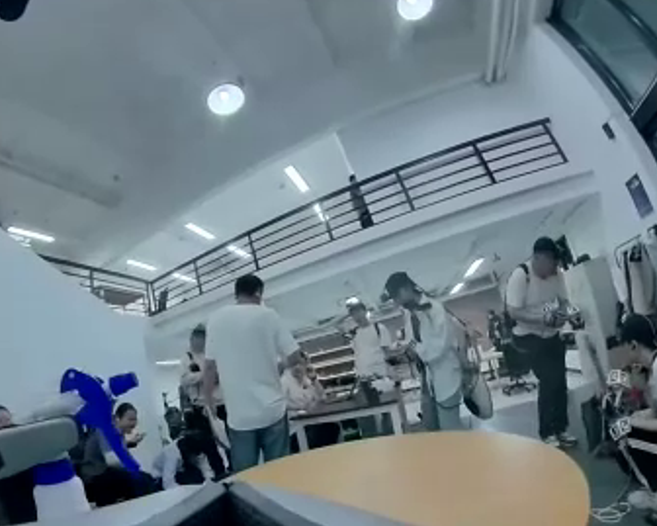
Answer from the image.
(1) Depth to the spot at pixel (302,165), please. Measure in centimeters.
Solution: 471.4 cm
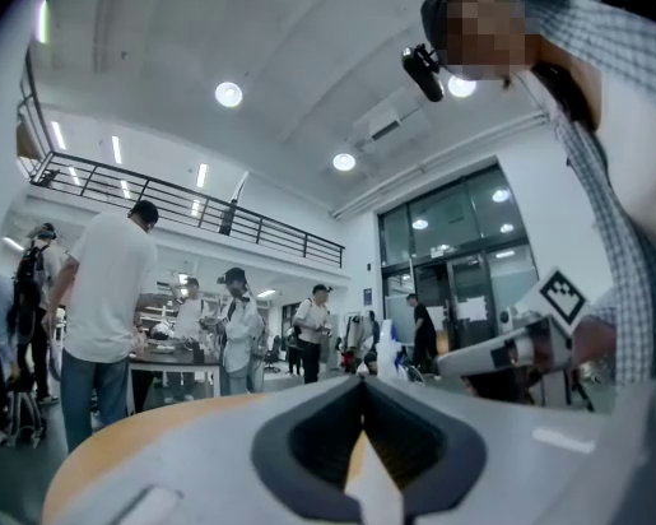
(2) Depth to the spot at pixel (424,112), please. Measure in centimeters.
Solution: 279.1 cm
